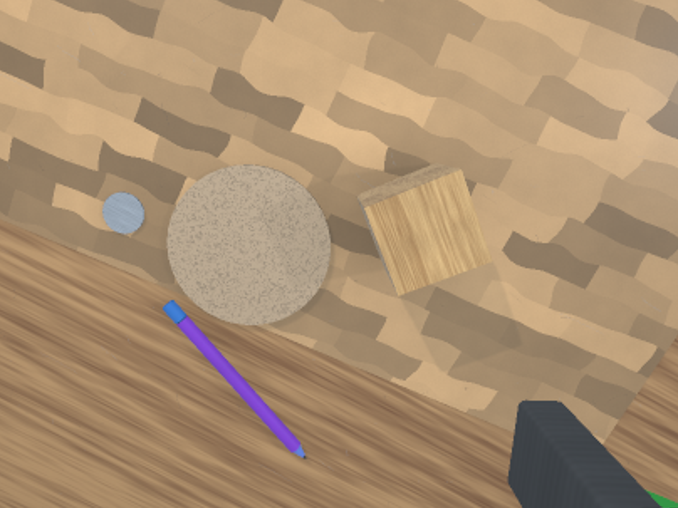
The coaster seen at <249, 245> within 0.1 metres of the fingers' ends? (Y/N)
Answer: N
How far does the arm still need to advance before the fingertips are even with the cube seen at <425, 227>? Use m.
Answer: The cube seen at <425, 227>: 0.154 metres.
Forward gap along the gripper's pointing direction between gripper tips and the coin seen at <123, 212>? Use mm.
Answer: Still 204 millimetres.
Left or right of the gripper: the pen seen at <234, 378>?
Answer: Hmm, left.
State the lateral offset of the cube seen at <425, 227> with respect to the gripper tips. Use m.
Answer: Roughly 0.070 metres to the right.
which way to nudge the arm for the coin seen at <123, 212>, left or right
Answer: Pretty sure it's left.
